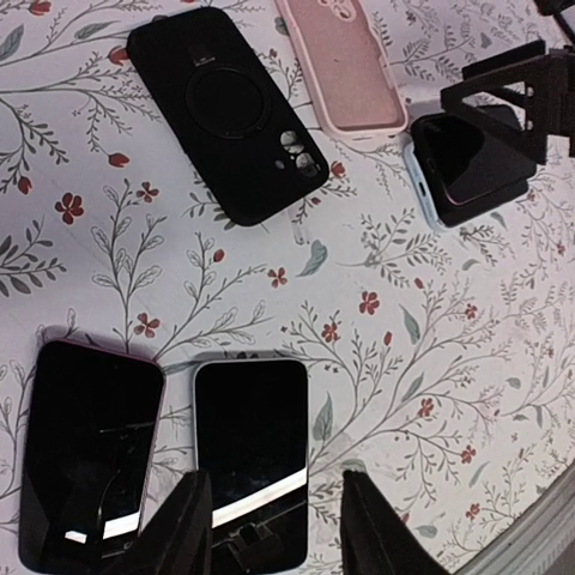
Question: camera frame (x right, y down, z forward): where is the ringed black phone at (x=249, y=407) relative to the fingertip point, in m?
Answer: (-0.015, 0.020, 0.134)

